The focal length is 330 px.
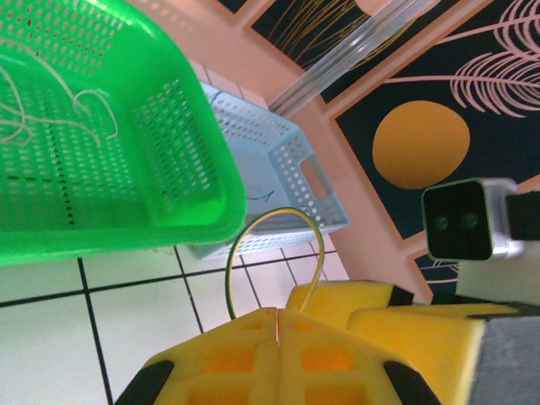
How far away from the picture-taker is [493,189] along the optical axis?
16.0 centimetres

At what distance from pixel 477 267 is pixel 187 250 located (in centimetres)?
27.3

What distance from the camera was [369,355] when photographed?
66mm

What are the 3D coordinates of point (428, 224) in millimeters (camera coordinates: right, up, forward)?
(92, -12, 192)

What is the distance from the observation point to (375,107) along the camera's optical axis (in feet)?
2.333

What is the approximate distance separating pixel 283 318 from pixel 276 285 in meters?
0.382

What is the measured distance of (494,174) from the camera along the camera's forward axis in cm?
58.4

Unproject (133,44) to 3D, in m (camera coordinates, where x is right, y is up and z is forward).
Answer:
(-0.143, 0.170, 0.351)

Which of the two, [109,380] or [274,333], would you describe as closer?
[274,333]

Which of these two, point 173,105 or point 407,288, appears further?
point 407,288

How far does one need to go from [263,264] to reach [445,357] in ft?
1.205

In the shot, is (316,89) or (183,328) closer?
(183,328)

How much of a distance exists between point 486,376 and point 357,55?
0.742 meters

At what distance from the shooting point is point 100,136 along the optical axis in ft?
1.130

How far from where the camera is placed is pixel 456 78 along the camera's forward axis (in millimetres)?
625

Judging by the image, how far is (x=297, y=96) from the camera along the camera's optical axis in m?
0.793

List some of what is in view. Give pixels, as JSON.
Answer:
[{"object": "yellow cable", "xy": [321, 252]}]

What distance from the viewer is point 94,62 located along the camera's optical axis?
0.351 m
